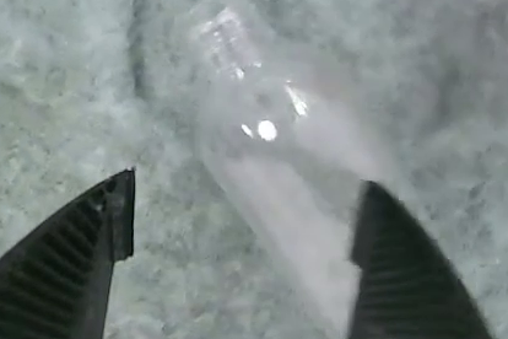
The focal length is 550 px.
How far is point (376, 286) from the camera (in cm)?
9.3
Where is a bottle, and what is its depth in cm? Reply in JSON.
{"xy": [290, 150], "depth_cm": 16.1}
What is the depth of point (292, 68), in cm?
15.3
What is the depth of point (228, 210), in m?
0.174
